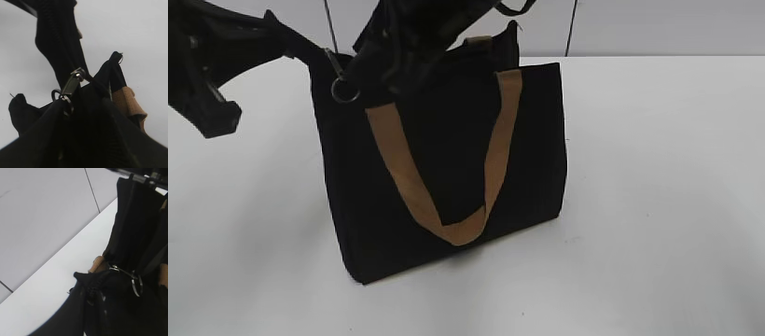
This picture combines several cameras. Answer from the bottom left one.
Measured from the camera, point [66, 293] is 44cm away.
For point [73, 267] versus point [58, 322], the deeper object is point [73, 267].
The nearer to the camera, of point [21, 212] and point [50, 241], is point [21, 212].
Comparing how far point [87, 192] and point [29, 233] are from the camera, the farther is point [87, 192].
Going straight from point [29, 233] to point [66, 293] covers 20cm.
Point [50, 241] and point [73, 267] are 12cm apart.
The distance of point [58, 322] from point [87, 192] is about 54cm.
